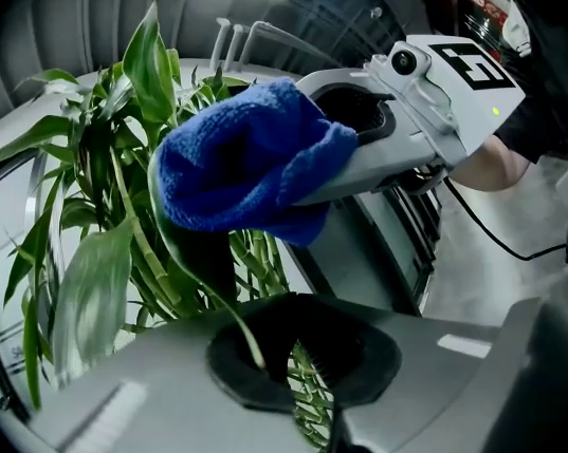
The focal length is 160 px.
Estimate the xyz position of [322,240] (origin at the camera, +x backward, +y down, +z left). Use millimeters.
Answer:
(-969, 87, -235)

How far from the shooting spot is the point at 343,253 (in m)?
1.006

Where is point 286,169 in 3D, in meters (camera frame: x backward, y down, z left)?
(-0.066, -0.025, -0.001)

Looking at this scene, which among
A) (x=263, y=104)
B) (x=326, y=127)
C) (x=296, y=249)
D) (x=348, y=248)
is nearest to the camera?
(x=263, y=104)

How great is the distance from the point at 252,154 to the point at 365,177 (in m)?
0.071

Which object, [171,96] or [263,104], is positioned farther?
[171,96]

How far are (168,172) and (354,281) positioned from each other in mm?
1107

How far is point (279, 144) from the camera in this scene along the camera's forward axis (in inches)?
2.45

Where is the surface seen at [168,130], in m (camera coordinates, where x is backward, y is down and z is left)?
(-0.197, -0.147, 0.183)

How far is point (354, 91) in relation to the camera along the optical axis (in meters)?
0.097

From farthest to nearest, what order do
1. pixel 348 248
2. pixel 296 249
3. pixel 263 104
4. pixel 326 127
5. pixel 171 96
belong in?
pixel 348 248 → pixel 296 249 → pixel 171 96 → pixel 326 127 → pixel 263 104

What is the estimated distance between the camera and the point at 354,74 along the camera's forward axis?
0.097 m

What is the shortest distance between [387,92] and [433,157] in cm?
6.7

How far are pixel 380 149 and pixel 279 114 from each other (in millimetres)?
75

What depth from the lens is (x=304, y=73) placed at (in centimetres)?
184.8

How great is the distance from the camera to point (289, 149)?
0.065 m

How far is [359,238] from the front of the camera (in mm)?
1141

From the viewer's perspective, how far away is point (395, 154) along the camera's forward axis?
0.088 m

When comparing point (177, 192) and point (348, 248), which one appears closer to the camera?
point (177, 192)

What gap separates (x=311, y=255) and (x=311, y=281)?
0.175 metres

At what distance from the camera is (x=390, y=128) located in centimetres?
8.9

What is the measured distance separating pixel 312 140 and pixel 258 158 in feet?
0.092

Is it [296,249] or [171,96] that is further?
[296,249]
